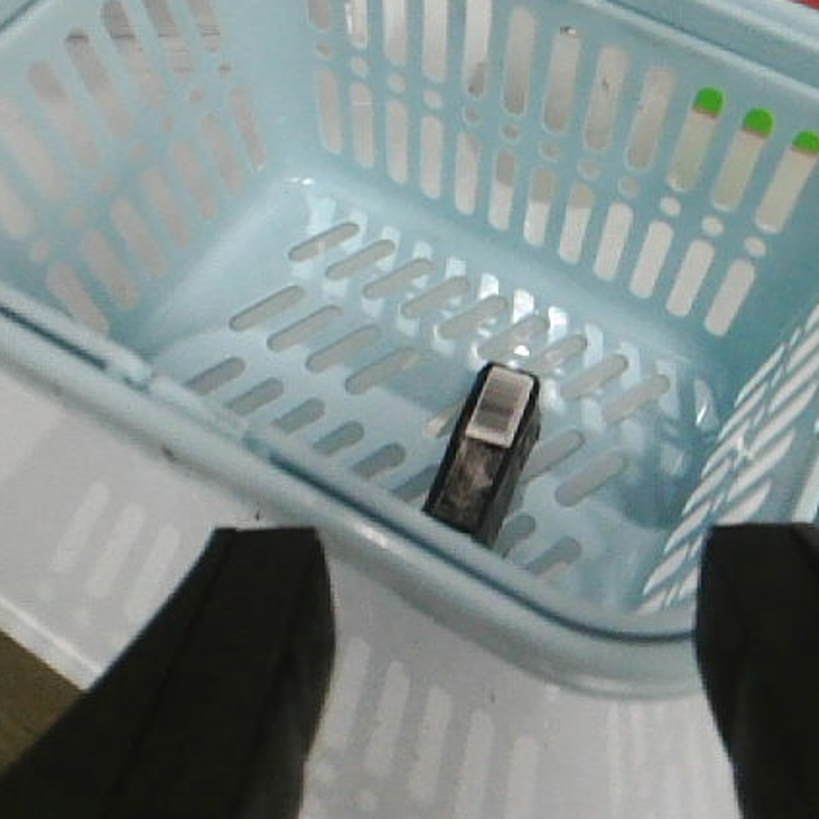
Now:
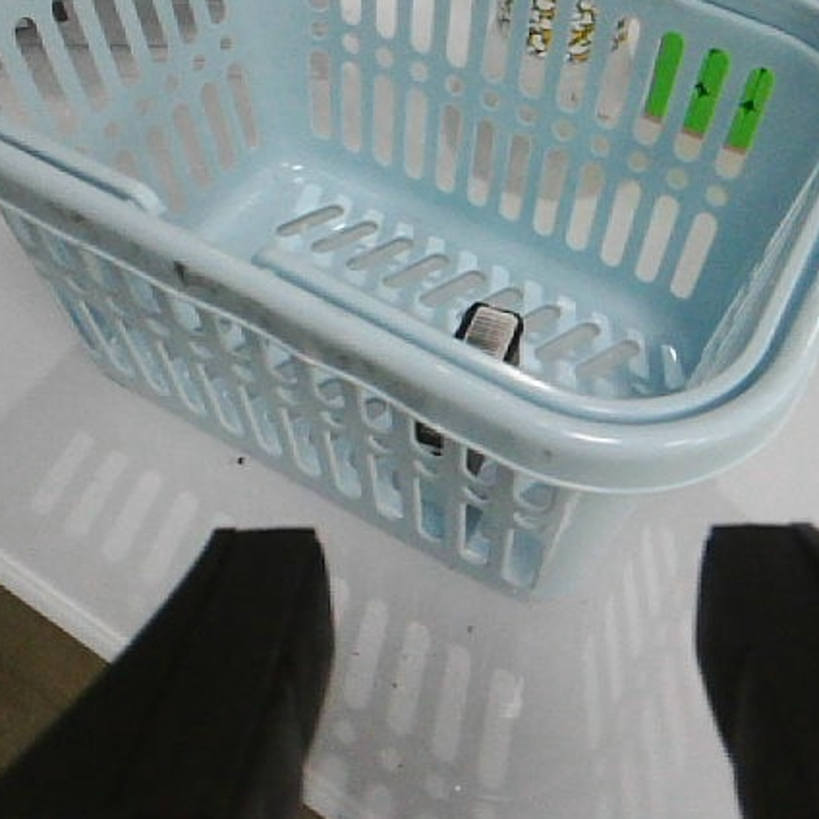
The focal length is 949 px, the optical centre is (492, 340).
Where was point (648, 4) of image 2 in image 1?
[682, 58]
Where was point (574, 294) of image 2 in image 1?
[602, 322]
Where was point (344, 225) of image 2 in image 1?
[360, 245]
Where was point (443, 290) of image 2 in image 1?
[463, 319]
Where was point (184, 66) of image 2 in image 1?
[180, 99]
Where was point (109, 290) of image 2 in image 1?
hidden
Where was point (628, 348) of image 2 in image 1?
[658, 383]
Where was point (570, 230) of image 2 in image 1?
[598, 261]
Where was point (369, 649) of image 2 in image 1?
[389, 723]
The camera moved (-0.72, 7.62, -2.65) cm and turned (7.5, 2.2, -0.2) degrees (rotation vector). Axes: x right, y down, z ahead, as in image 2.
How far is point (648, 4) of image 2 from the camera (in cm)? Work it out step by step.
Match in image 1: (682, 58)
Lens distortion: small
Corrected for the turn = (682, 58) rotated by (-7.5, -2.2, 0.2) degrees = (640, 191)
Disparity in y = 191 − 4 = 187 px
Pixels from centre = 191 − 340 = -149 px
Depth = (focal length × move down − pixels from centre × move ahead) ÷ disparity = (949 × 7.62 − (-149) × (-2.65)) ÷ 187 = (7231.38 − 394.85) ÷ 187 = 6836.53 ÷ 187 = 36.6 cm
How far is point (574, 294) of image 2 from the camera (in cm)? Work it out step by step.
Match in image 1: (602, 322)
Lens distortion: small
Corrected for the turn = (602, 322) rotated by (-7.5, -2.2, 0.2) degrees = (566, 447)
Disparity in y = 447 − 294 = 153 px
Pixels from centre = 447 − 340 = 107 px
Depth = (focal length × move down − pixels from centre × move ahead) ÷ disparity = (949 × 7.62 − 107 × (-2.65)) ÷ 153 = (7231.38 − (-283.55)) ÷ 153 = 7514.93 ÷ 153 = 49.1 cm
